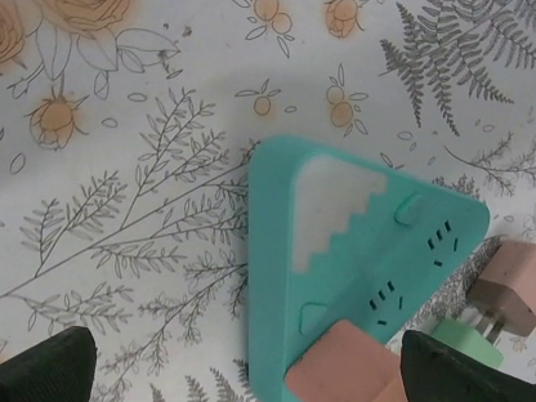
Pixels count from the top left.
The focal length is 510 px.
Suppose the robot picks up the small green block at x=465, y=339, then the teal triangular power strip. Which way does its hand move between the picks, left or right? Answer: left
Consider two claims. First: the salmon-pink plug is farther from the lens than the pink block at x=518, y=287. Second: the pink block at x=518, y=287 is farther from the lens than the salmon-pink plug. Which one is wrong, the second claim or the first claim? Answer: the first claim
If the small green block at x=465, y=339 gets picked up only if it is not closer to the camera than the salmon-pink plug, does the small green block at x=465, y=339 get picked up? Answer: yes
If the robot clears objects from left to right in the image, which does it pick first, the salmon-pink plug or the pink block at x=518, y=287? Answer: the salmon-pink plug
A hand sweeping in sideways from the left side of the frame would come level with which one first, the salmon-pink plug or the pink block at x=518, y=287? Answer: the salmon-pink plug
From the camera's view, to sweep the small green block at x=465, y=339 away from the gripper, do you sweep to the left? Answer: no
